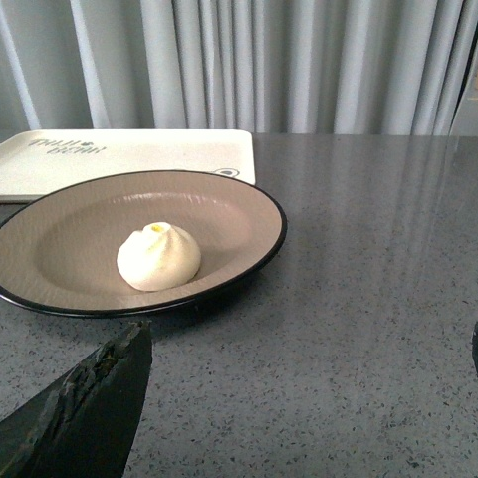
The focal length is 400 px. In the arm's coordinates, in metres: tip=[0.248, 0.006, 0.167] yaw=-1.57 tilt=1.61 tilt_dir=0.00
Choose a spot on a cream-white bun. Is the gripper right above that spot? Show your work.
Cream-white bun: pixel (158, 257)
Spot straight below the gripper: below the picture
Offset right in the picture ≈ -0.082 m
Offset up in the picture ≈ 0.146 m
Picture right, in the arm's axes = (cos(yaw), sin(yaw)) = (cos(-1.57), sin(-1.57)) = (0.001, -1.000)
Picture up, in the arm's axes = (-sin(yaw), cos(yaw)) = (1.000, 0.001)
Move = offset right × picture right + offset up × picture up = -0.082 × (0.001, -1.000) + 0.146 × (1.000, 0.001) = (0.146, 0.082) m
Goal = tip + move = (0.248, 0.006) + (0.146, 0.082) = (0.394, 0.088) m
Distance to move = √(0.146² + 0.082²) = 0.167 m
Lined up (within 0.02 m)? 0.167 ≥ 0.02, so no
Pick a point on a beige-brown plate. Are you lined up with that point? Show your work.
Beige-brown plate: pixel (62, 244)
Spot straight below the gripper: below the picture
Offset right in the picture ≈ -0.175 m
Offset up in the picture ≈ 0.199 m
Picture right, in the arm's axes = (cos(yaw), sin(yaw)) = (cos(-1.57), sin(-1.57)) = (0.001, -1.000)
Picture up, in the arm's axes = (-sin(yaw), cos(yaw)) = (1.000, 0.001)
Move = offset right × picture right + offset up × picture up = -0.175 × (0.001, -1.000) + 0.199 × (1.000, 0.001) = (0.199, 0.175) m
Goal = tip + move = (0.248, 0.006) + (0.199, 0.175) = (0.447, 0.181) m
Distance to move = √(0.199² + 0.175²) = 0.265 m
Lined up (within 0.02 m)? 0.265 ≥ 0.02, so no
